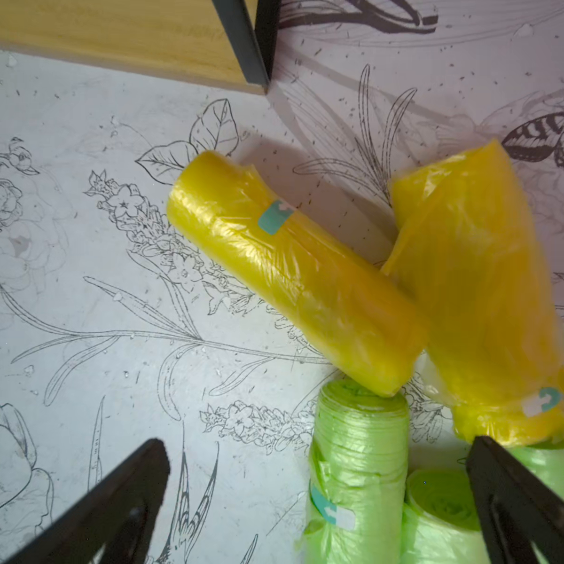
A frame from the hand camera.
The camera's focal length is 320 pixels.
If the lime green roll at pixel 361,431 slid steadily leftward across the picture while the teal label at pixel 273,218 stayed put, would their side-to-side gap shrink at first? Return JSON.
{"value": "yes"}
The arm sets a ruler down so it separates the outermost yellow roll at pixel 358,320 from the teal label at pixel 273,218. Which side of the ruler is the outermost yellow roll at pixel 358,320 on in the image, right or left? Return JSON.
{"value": "right"}
